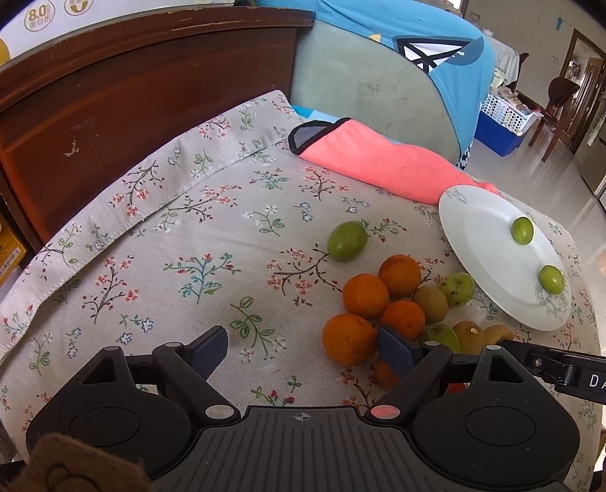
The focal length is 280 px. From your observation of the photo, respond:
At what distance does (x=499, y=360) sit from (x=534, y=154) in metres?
2.623

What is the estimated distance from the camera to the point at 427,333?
0.541ft

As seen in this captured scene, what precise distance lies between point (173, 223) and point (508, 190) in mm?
1442

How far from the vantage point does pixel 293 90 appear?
449mm

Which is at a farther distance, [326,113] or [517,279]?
[326,113]

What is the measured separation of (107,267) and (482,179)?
1.406 metres

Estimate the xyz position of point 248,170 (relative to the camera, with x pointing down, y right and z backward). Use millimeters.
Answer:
(-99, -61, -294)

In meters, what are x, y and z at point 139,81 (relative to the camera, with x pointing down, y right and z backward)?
(-0.165, -0.151, -0.188)

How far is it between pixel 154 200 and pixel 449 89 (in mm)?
415

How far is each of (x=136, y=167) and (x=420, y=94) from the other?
39.8 centimetres

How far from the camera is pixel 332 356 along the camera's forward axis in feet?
0.524

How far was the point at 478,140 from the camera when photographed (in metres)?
1.431

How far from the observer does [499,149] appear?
1349 millimetres

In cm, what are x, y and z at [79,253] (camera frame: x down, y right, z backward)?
(-0.7, -17.7, -17.2)

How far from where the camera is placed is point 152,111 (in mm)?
222

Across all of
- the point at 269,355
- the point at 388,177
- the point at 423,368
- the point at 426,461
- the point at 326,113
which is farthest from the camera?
the point at 326,113

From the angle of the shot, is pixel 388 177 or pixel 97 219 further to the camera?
pixel 388 177

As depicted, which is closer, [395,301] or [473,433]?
[473,433]

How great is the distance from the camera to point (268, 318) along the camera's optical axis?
0.185 metres

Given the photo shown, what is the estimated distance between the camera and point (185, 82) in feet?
0.775

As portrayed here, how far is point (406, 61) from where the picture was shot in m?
0.327

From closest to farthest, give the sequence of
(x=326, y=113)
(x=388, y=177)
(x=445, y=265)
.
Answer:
(x=445, y=265) < (x=388, y=177) < (x=326, y=113)

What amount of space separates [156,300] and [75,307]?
76mm
